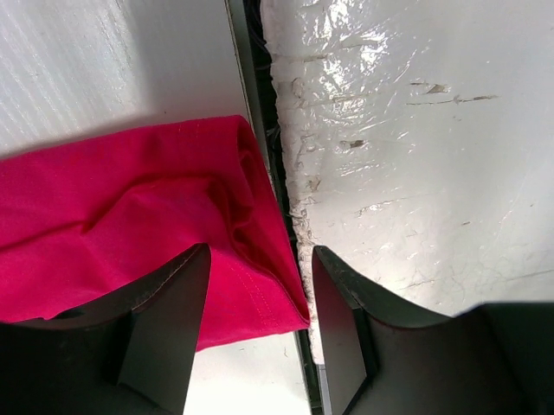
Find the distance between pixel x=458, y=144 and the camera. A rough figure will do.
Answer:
Around 0.15 m.
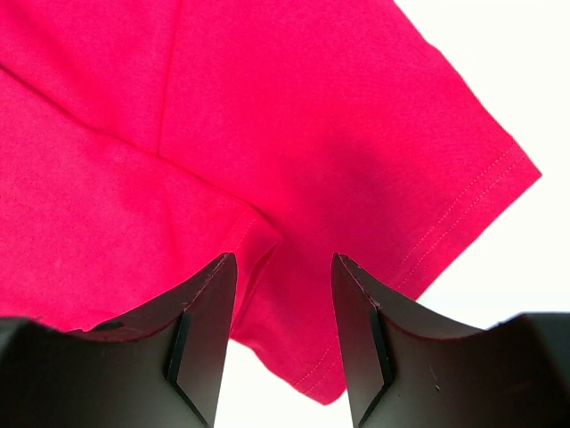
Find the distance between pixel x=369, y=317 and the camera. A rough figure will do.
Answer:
Around 0.08 m.
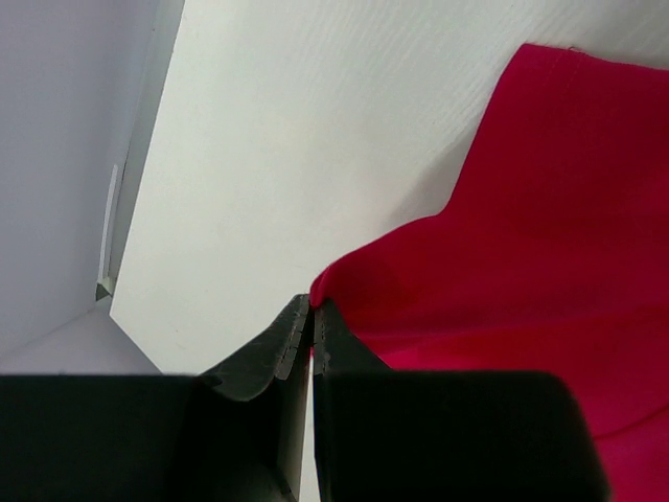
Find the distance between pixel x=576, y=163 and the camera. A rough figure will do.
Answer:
Around 0.15 m.
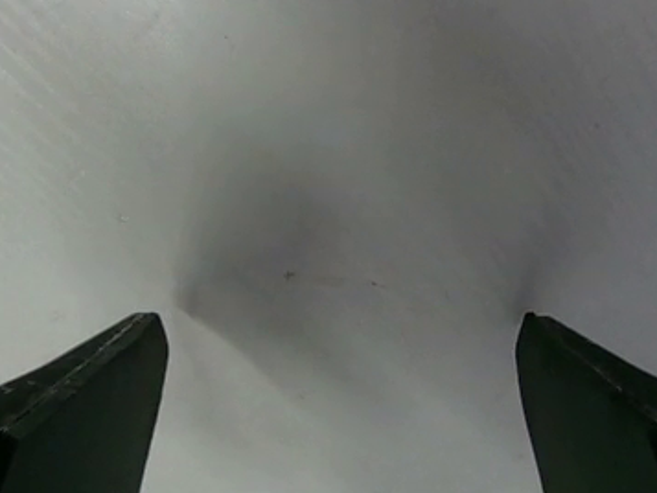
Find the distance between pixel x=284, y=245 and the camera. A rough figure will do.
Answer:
Around 0.15 m.
